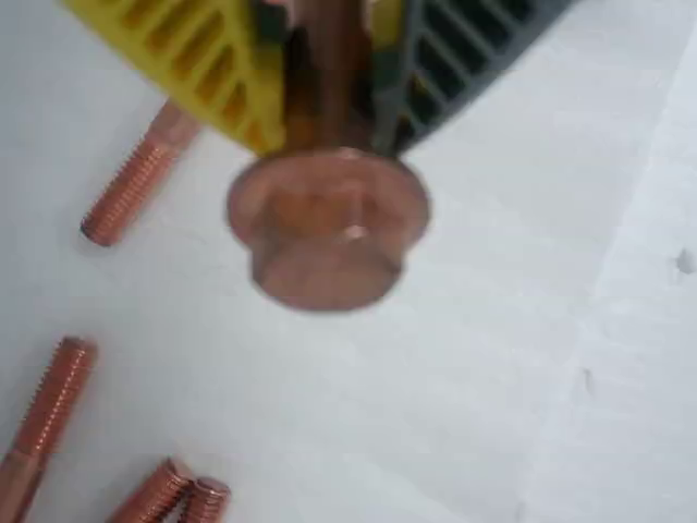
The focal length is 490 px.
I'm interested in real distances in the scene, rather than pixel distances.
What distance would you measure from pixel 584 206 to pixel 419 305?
0.09 meters

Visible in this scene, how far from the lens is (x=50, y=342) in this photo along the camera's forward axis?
238 millimetres

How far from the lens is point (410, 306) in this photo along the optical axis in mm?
233

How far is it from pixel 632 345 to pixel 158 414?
0.737 ft

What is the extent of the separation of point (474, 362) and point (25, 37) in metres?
0.27

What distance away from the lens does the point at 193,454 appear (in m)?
0.23

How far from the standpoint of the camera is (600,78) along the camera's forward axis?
0.779ft

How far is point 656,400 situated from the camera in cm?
23.2

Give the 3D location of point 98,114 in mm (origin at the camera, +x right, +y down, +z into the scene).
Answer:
(-116, -68, 242)

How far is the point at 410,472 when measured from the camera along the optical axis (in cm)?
23.1

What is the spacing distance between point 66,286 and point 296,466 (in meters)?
0.14

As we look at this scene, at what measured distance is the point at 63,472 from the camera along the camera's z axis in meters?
0.24

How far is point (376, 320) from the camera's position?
233 millimetres

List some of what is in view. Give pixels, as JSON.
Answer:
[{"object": "bolt", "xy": [328, 233]}]

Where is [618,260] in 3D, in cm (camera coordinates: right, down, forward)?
(13.3, 0.3, 23.5)
